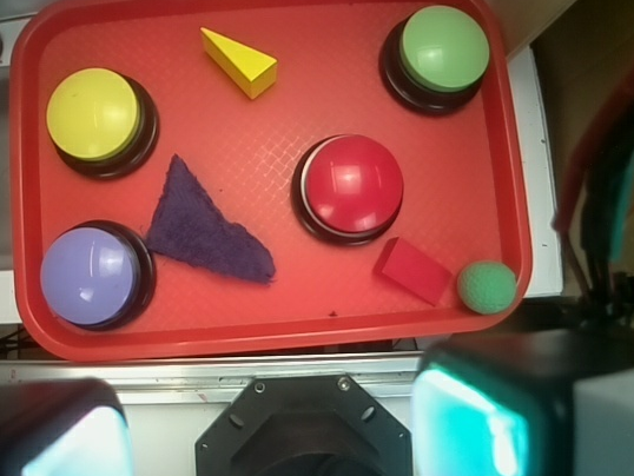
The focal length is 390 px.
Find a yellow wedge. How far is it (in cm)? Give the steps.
Location: (239, 61)
Edges: (215, 32), (270, 87)
Span in the image = sqrt((270 - 215)^2 + (87 - 32)^2) = 78 px
Actual span: about 5.8 cm
Distance = focal length * actual span / span in the image = 390 * 5.8 / 78 = 29.0 cm
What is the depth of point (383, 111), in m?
0.32
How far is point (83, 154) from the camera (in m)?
0.28
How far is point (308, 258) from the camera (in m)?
0.31
